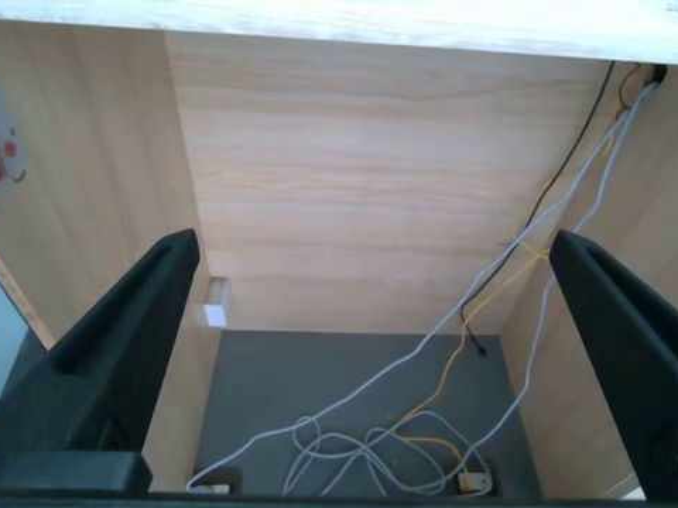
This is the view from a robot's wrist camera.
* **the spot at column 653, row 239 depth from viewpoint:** 0.674 meters
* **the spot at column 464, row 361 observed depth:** 1.116 meters
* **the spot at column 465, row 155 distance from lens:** 0.804 meters
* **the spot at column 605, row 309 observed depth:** 0.107 meters
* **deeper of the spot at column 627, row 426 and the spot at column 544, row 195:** the spot at column 544, row 195
